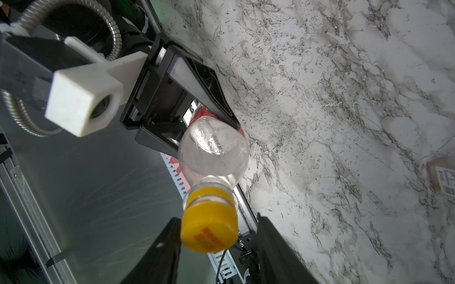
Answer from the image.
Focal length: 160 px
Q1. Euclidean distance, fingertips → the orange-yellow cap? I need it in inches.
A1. 0.8 inches.

